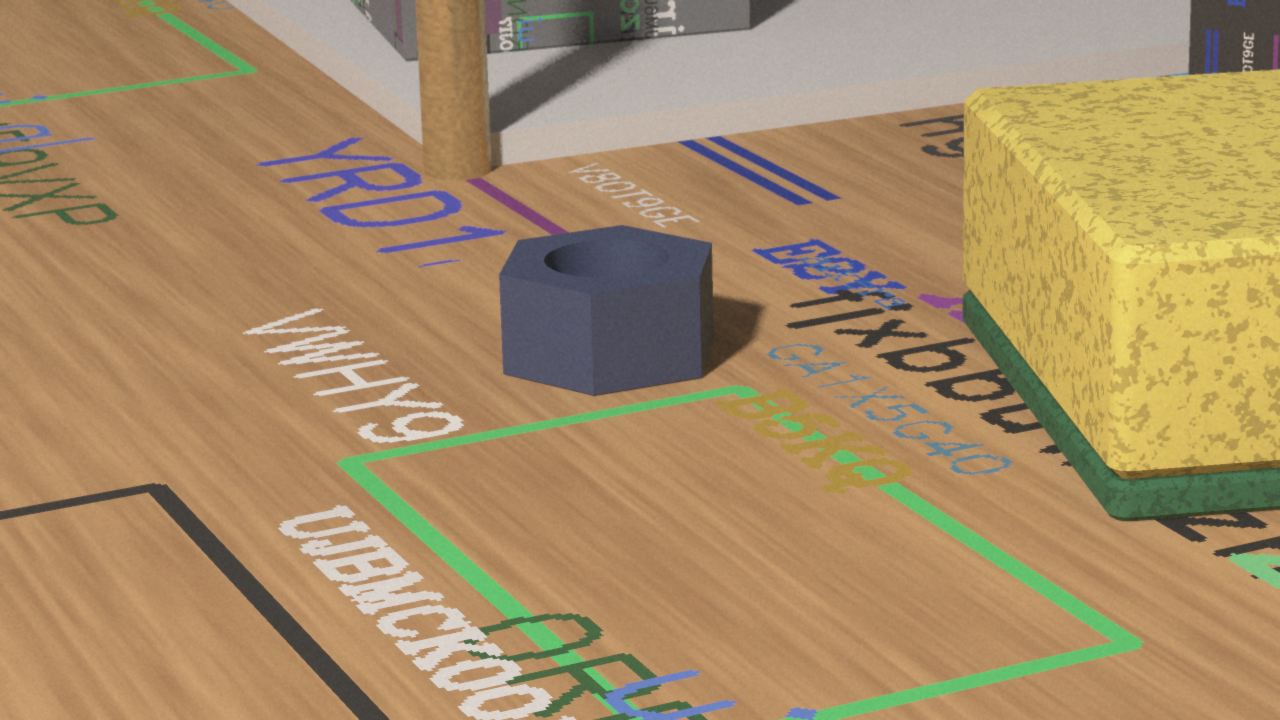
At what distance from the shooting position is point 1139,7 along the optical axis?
0.73 meters

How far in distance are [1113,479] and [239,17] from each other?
0.36m

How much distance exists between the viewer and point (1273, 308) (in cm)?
45.3

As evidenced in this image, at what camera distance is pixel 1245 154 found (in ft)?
1.61

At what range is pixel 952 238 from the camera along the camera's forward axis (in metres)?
0.59

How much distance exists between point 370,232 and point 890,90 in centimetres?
12.6

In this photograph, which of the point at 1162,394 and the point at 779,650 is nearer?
the point at 779,650

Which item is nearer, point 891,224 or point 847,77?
point 891,224

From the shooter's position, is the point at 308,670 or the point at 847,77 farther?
the point at 847,77

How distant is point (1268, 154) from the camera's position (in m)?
0.49

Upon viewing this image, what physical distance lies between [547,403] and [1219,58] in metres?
0.20

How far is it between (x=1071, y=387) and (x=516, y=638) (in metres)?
0.10

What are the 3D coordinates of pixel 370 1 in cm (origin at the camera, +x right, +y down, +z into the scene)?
(-6.0, -7.9, 72.5)

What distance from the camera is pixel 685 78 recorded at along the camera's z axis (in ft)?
2.22

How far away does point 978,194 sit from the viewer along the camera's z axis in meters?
0.53

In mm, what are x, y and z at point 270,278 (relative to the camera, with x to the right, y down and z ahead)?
(-65, -14, 578)

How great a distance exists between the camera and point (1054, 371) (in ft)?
1.59
